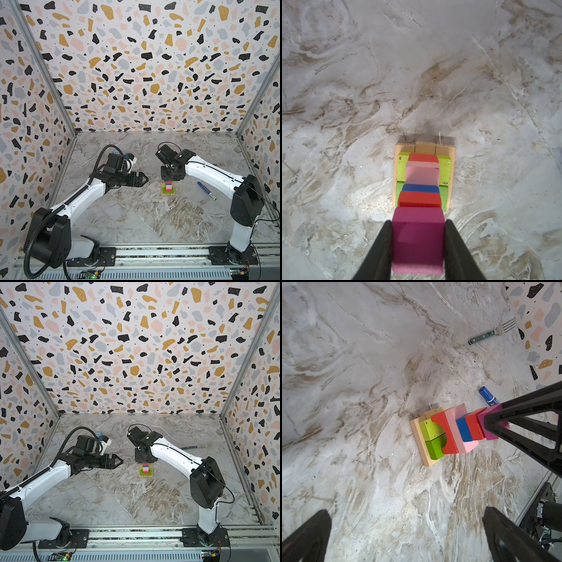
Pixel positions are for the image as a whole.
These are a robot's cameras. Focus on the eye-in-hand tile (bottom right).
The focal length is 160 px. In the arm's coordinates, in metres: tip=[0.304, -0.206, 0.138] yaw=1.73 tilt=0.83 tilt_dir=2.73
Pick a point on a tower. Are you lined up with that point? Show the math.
Tower: at (448, 429)
Where the gripper would land if lowered vertically: (355, 490)
Offset right in the image ≈ 0.107 m
Offset up in the image ≈ 0.075 m
Image right, in the arm's axes = (cos(yaw), sin(yaw)) = (cos(1.73), sin(1.73)) = (-0.159, 0.987)
Image up, in the arm's axes = (-sin(yaw), cos(yaw)) = (-0.987, -0.159)
Move = offset right * image right + offset up * image up = 0.107 * (-0.159, 0.987) + 0.075 * (-0.987, -0.159) = (-0.091, 0.094) m
Target = tip + move = (0.304, -0.206) + (-0.091, 0.094) = (0.213, -0.112) m
Distance to move = sqrt((-0.091)^2 + 0.094^2) = 0.131 m
Lined up (within 0.02 m)? 0.131 >= 0.02, so no
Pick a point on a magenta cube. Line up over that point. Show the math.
Magenta cube: at (489, 435)
Where the gripper would land if lowered vertically: (355, 490)
Offset right in the image ≈ 0.118 m
Offset up in the image ≈ 0.061 m
Image right, in the arm's axes = (cos(yaw), sin(yaw)) = (cos(1.73), sin(1.73)) = (-0.159, 0.987)
Image up, in the arm's axes = (-sin(yaw), cos(yaw)) = (-0.987, -0.159)
Move = offset right * image right + offset up * image up = 0.118 * (-0.159, 0.987) + 0.061 * (-0.987, -0.159) = (-0.079, 0.107) m
Target = tip + move = (0.304, -0.206) + (-0.079, 0.107) = (0.225, -0.099) m
Distance to move = sqrt((-0.079)^2 + 0.107^2) = 0.133 m
Lined up to begin with (within 0.02 m)? 0.133 >= 0.02, so no
